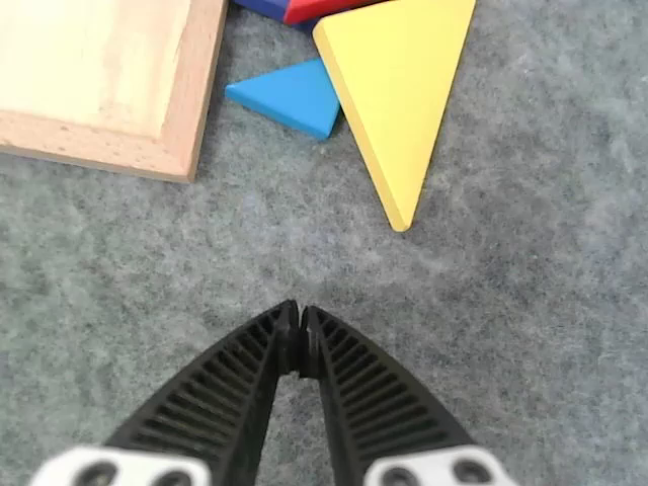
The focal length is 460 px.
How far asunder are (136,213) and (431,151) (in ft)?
0.32

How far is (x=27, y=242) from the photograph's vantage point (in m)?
0.14

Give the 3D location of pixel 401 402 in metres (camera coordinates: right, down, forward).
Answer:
(0.016, 0.033, 0.091)

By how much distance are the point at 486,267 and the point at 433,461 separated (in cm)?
9.3

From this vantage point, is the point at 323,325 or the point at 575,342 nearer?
the point at 323,325

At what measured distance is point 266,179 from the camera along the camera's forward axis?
148mm

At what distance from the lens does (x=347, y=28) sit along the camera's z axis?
14.5 cm

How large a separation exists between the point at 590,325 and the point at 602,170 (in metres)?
0.06

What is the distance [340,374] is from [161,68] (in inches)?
4.34

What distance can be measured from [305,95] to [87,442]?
0.12 m

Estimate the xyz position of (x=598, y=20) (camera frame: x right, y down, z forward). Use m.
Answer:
(0.107, -0.084, 0.176)

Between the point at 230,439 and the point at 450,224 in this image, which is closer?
the point at 230,439

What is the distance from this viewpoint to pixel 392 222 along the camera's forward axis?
0.494ft

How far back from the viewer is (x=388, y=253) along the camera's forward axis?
150 millimetres

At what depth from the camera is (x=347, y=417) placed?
0.296 ft

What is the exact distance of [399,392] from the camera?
3.77 inches

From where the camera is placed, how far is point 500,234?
156 millimetres

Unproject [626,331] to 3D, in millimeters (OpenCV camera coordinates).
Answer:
(106, 32, 159)

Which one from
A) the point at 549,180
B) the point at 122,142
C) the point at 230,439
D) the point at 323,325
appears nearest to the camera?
the point at 230,439

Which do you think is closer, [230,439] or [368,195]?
[230,439]

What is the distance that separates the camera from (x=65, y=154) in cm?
13.7

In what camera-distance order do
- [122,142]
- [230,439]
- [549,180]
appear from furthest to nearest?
[549,180] > [122,142] > [230,439]
